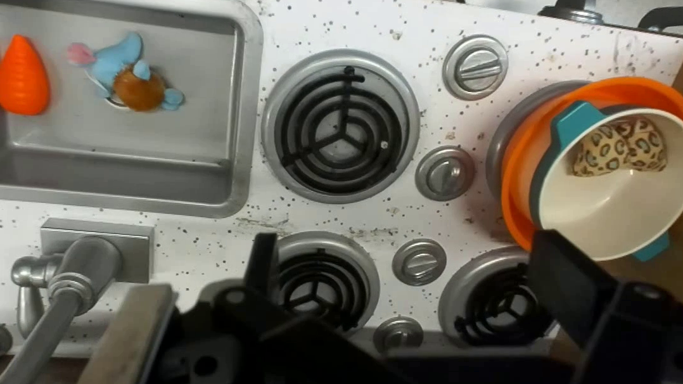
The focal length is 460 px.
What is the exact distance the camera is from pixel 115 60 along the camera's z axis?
1.399 ft

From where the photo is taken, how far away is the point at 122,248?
0.432 meters

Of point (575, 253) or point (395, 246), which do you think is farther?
point (395, 246)

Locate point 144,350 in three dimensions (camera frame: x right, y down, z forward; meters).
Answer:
(-0.040, 0.032, 0.092)

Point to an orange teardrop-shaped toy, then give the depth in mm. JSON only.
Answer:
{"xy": [23, 77], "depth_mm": 430}

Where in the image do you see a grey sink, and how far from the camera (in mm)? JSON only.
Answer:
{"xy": [112, 199], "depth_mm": 422}

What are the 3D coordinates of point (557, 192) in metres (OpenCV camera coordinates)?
(0.178, 0.000, 0.391)

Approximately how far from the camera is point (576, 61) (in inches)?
15.94

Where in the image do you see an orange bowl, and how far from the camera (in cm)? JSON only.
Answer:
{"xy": [510, 204], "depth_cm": 38.1}

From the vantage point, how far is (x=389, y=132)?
0.407 meters

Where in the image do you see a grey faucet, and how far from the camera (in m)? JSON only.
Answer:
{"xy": [92, 260], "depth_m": 0.396}

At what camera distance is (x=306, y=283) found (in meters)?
0.450

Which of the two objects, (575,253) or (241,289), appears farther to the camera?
(575,253)

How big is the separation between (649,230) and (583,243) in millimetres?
49

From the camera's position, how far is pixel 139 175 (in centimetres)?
45.7

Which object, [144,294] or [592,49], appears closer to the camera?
[144,294]

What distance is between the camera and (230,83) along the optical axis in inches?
17.99

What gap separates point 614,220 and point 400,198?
181 mm

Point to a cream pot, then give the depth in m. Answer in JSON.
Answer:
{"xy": [606, 217], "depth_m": 0.405}

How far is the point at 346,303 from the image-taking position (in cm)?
45.4

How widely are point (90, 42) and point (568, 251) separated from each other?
0.453m

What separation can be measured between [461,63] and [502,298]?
23.7 centimetres
